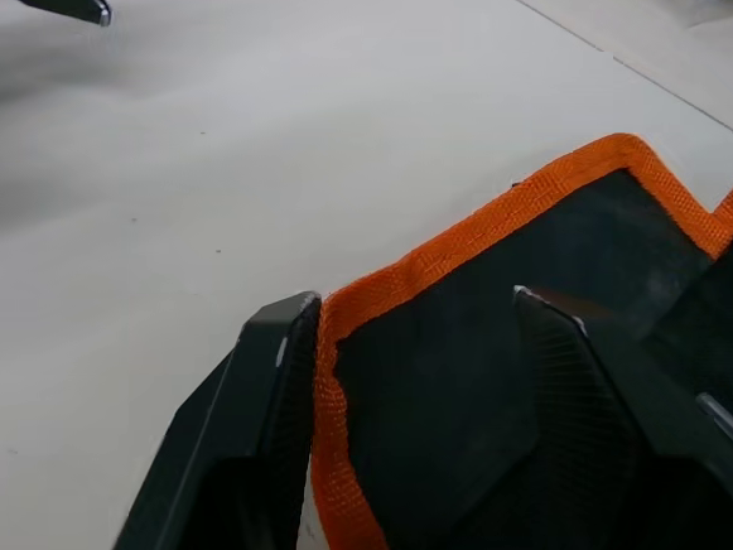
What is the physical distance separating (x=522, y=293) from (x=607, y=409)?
1.34 inches

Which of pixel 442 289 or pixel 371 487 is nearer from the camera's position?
pixel 371 487

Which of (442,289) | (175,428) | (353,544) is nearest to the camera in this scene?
(175,428)

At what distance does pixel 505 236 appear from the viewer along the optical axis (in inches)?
5.07

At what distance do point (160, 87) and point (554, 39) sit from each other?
186mm

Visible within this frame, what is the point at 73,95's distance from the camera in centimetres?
18.5

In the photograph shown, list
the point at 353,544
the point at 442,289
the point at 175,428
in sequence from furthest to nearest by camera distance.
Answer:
the point at 442,289
the point at 353,544
the point at 175,428

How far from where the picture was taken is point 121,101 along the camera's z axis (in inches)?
7.29

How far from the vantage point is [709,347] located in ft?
0.386

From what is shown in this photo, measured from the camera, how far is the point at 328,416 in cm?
9.8

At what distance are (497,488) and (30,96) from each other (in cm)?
20.5

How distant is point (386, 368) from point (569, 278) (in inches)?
2.16

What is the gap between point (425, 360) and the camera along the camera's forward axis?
4.28 inches

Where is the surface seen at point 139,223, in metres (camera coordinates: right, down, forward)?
(-0.069, -0.015, 0.149)

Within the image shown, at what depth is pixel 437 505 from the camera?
92 millimetres

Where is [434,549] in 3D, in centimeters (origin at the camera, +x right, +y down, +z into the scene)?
(1.2, 4.9, 8.8)

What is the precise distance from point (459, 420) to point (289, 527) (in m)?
0.045

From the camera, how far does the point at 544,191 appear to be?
13.6 cm

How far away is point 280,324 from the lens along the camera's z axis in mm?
72

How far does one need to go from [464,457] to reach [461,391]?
1.3 cm

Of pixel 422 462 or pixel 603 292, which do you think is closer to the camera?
pixel 422 462

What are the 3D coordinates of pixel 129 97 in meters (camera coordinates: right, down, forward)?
(-0.090, -0.067, 0.187)
